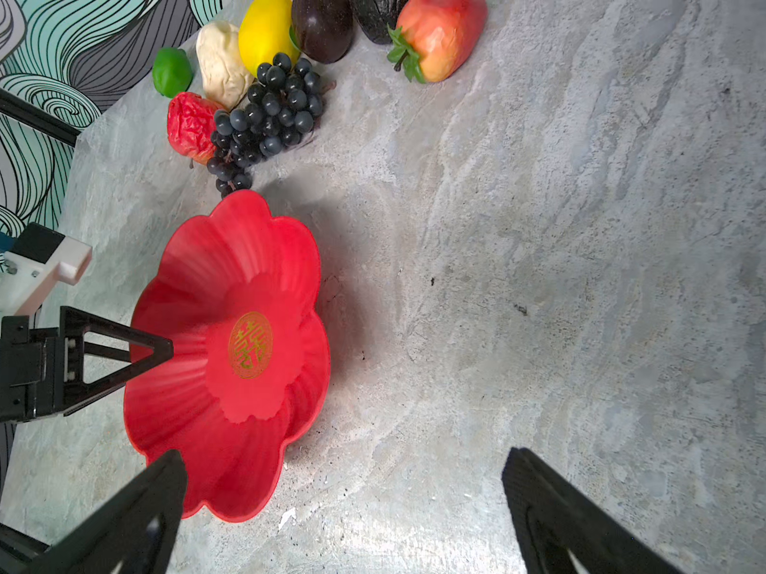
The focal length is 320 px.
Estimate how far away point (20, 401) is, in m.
0.209
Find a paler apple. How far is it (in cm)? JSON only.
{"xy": [437, 39], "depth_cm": 23.4}
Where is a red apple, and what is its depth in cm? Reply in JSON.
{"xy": [192, 124], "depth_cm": 36.8}
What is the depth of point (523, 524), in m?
0.092
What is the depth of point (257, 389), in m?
0.296
